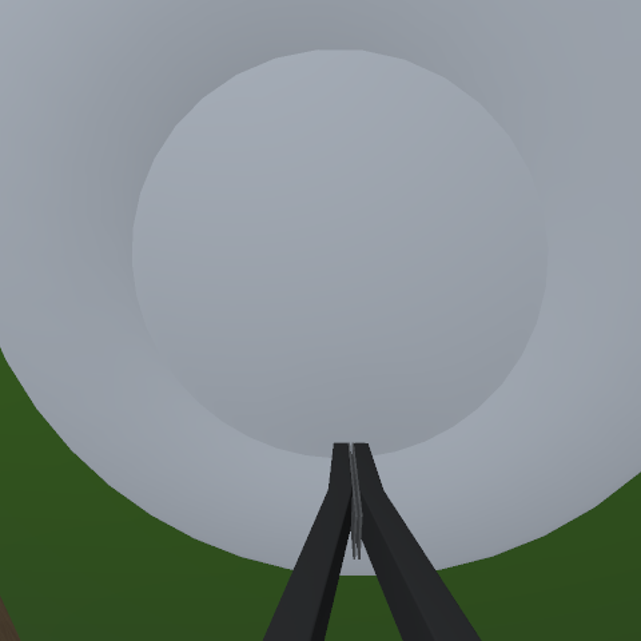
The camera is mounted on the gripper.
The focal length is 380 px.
The alignment correction needed for the plate at (359,249) in the tool frame is 0.003 meters to the right and 0.069 meters up.
The fingertips lie closer to one of the point at (610,367) and the point at (71,262): the point at (610,367).
Distance from the fingertips to the point at (402,202): 0.087 meters.
